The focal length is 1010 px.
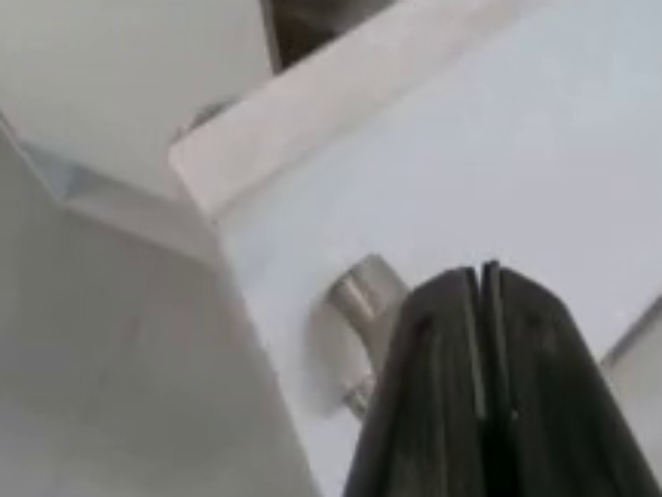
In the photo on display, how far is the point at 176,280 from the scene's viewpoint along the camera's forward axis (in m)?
1.037

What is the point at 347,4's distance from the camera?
70.3 cm

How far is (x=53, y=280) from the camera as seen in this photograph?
3.438ft

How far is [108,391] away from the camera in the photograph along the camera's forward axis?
1007 millimetres

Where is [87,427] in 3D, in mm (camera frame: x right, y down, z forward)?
(-240, 179, 996)

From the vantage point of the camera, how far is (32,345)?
3.371 ft

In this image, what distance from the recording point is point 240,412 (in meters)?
0.991

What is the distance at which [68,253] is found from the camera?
1057 millimetres

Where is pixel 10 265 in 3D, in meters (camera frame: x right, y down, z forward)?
(-0.326, 0.020, 1.056)

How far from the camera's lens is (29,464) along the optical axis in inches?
38.96

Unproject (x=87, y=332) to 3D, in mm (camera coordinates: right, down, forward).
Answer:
(-244, 87, 1027)

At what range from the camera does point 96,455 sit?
3.239 ft
